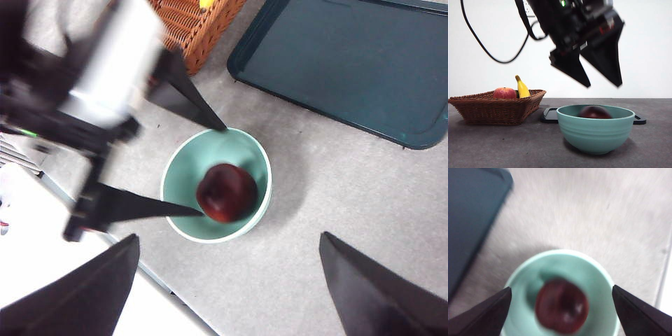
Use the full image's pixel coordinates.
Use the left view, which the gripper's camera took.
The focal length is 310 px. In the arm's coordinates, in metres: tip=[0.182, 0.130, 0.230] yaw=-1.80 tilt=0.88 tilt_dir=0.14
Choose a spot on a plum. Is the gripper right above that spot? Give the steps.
Plum: at (227, 192)
Spot straight below the gripper: (317, 285)
Error right in the picture ≈ -0.064 m
Error up in the picture ≈ 0.078 m
Picture right, in the arm's axes = (cos(yaw), sin(yaw)) = (cos(-1.80), sin(-1.80)) = (-0.227, -0.974)
Picture up, in the arm's axes = (-sin(yaw), cos(yaw)) = (0.974, -0.227)
Move = error right · picture right + error up · picture up = -0.064 · (-0.227, -0.974) + 0.078 · (0.974, -0.227) = (0.090, 0.045) m
Target = tip + move = (0.182, 0.130) + (0.090, 0.045) = (0.272, 0.175) m
Length of the move = √(0.090² + 0.045²) = 0.101 m
Lined up (within 0.02 m)? 0.101 ≥ 0.02, so no
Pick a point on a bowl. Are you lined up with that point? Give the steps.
Bowl: at (184, 160)
Spot straight below the gripper: (317, 285)
Error right in the picture ≈ -0.122 m
Error up in the picture ≈ 0.130 m
Picture right, in the arm's axes = (cos(yaw), sin(yaw)) = (cos(-1.80), sin(-1.80)) = (-0.227, -0.974)
Picture up, in the arm's axes = (-sin(yaw), cos(yaw)) = (0.974, -0.227)
Move = error right · picture right + error up · picture up = -0.122 · (-0.227, -0.974) + 0.130 · (0.974, -0.227) = (0.154, 0.089) m
Target = tip + move = (0.182, 0.130) + (0.154, 0.089) = (0.336, 0.219) m
Length of the move = √(0.154² + 0.089²) = 0.178 m
Lined up (within 0.02 m)? 0.178 ≥ 0.02, so no
